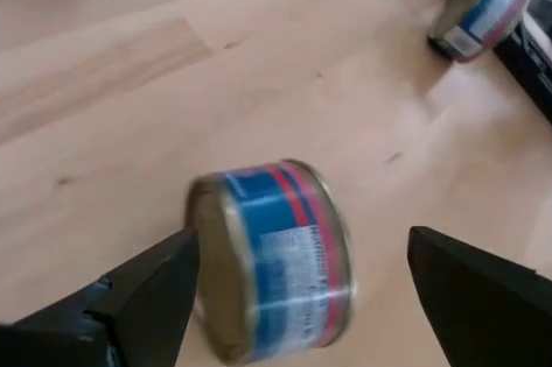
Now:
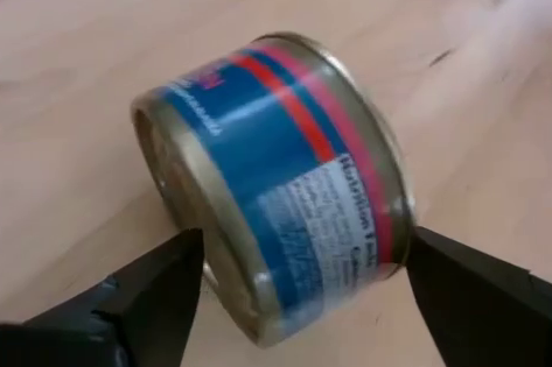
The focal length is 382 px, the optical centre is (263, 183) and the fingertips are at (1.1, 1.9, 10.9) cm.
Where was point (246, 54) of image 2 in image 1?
[273, 167]
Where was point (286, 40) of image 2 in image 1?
[298, 165]
